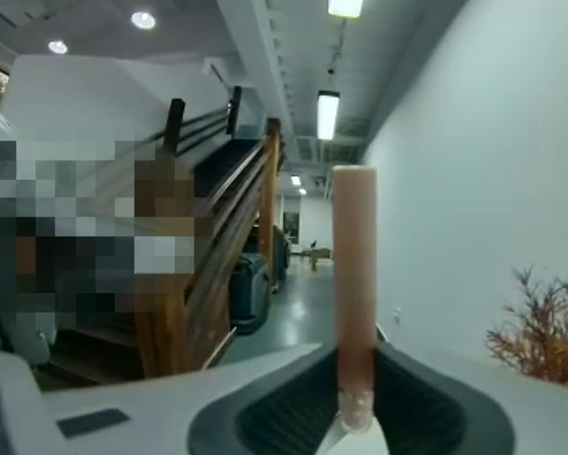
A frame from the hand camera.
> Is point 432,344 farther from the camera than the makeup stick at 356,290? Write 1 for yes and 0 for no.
1
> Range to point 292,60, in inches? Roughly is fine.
It's about 82 in away.
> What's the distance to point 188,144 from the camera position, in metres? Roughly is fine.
3.73 m or so.
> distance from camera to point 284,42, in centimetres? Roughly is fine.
About 184 cm from the camera.
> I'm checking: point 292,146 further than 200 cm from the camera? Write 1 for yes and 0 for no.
1
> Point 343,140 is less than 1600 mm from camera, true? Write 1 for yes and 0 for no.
0
